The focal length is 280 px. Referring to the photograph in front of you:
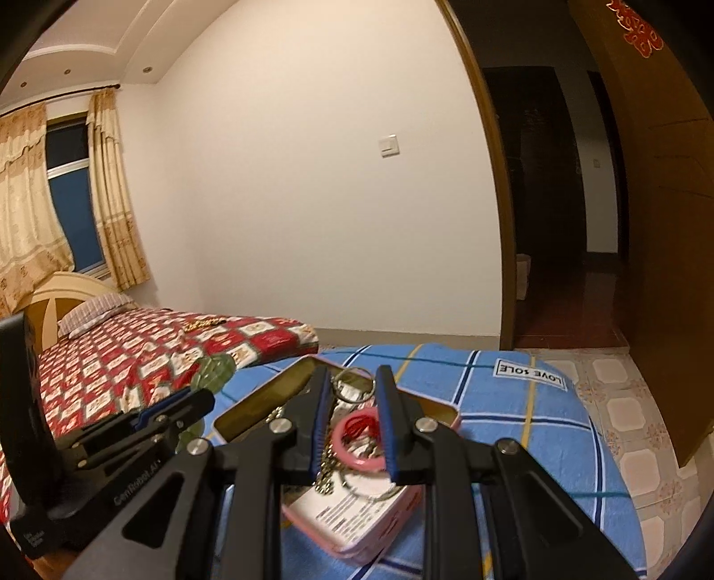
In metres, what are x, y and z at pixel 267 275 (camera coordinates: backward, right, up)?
(-1.720, -0.524, 0.192)

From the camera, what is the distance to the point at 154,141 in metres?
1.664

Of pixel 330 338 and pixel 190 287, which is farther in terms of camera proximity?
pixel 190 287

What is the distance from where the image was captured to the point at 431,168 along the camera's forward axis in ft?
3.411

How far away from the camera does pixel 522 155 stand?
186.7 centimetres

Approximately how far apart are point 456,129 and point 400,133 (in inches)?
10.01

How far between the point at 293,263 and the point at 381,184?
27.72 inches

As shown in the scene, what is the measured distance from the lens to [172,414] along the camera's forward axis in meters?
0.130

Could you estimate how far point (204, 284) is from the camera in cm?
211.7

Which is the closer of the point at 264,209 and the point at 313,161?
the point at 313,161

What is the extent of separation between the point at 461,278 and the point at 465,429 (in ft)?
3.552

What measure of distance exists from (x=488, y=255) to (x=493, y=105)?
68.4 cm

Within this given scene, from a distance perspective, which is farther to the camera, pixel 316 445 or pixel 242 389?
pixel 242 389

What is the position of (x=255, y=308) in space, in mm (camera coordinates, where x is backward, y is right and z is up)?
(-1911, -673, -22)

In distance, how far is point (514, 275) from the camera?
1070mm

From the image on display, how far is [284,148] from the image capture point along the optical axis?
1.289m

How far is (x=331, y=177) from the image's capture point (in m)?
1.256
